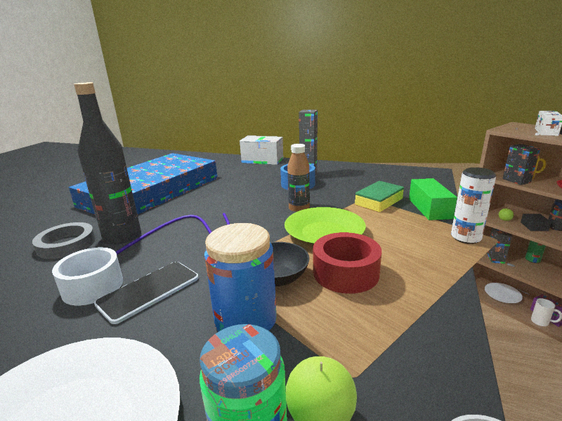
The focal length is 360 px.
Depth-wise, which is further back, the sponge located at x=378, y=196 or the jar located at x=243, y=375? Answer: The sponge
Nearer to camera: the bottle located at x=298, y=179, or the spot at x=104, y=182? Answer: The spot at x=104, y=182
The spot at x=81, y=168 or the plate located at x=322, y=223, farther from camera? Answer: The spot at x=81, y=168
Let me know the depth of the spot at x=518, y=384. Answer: 141.9cm
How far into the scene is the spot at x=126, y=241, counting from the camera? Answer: 72.0cm
